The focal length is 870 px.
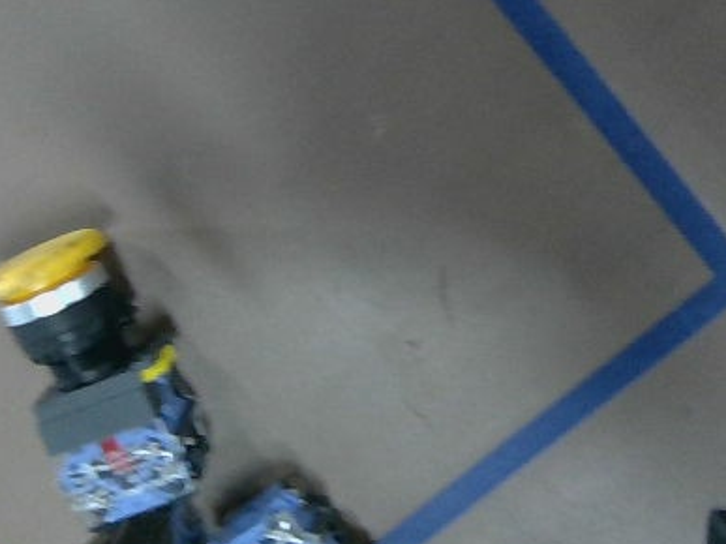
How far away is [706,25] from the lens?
0.245 metres

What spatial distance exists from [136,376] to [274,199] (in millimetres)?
64

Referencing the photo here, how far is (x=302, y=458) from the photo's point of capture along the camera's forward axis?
10.98 inches

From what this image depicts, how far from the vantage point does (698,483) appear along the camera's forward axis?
10.89 inches

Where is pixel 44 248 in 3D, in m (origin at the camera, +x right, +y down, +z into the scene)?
(-0.093, -0.007, 0.256)

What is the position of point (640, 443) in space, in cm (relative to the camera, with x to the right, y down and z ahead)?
(8.7, 5.3, 27.4)

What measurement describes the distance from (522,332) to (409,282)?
1.49 inches

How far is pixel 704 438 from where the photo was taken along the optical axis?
27.3 centimetres

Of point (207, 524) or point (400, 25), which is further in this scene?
point (207, 524)

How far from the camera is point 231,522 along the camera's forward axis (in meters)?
0.269

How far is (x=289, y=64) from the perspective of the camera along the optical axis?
251 mm

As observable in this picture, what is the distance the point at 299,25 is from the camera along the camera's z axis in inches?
9.79

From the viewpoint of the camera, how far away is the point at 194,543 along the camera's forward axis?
26.1cm

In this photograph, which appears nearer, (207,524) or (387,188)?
(387,188)

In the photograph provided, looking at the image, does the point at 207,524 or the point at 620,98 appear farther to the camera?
the point at 207,524

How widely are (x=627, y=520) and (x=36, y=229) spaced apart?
20.4cm

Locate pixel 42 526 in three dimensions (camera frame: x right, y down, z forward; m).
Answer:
(-0.102, 0.081, 0.285)

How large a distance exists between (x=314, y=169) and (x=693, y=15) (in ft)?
0.389

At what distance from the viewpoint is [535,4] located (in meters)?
0.245

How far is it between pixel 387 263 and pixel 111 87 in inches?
3.81

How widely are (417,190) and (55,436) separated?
12.4 centimetres
